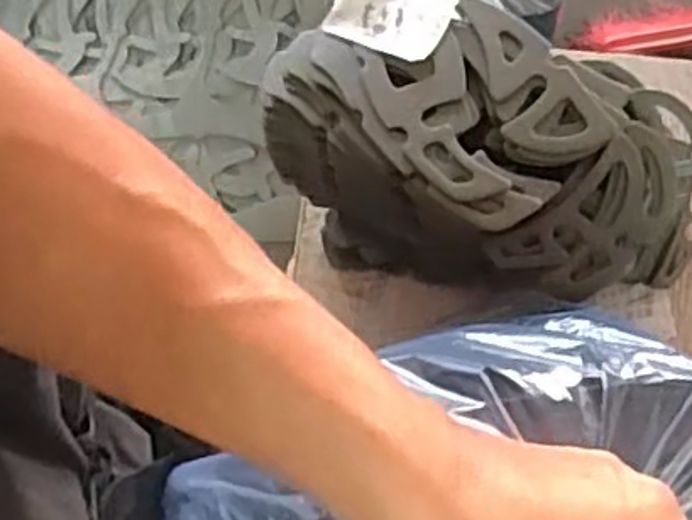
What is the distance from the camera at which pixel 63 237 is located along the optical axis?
0.30m

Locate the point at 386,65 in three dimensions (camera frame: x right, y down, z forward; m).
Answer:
(0.023, -0.112, 0.550)

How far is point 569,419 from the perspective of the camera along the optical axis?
404 mm

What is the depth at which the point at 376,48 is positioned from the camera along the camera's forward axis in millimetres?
561

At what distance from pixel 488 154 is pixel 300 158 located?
129 mm

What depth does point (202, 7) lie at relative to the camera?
1299 millimetres

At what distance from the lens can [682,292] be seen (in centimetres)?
66.6

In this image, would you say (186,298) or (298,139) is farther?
(298,139)

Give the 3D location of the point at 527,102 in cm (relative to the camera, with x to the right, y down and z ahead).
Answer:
(10.2, -8.9, 53.2)

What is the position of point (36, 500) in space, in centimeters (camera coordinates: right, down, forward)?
(-11.1, 8.6, 38.9)

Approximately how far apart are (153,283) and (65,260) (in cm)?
2.6

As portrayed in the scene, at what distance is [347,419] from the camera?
0.31 meters

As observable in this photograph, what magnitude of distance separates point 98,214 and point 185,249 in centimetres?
2.7

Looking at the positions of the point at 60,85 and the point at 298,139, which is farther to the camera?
the point at 298,139

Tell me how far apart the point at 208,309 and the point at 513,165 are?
0.27m

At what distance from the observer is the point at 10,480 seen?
1.215 feet

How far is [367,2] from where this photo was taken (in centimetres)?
56.6

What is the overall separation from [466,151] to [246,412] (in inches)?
10.05

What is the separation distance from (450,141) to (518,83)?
0.171 ft

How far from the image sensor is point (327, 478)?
31.9 centimetres
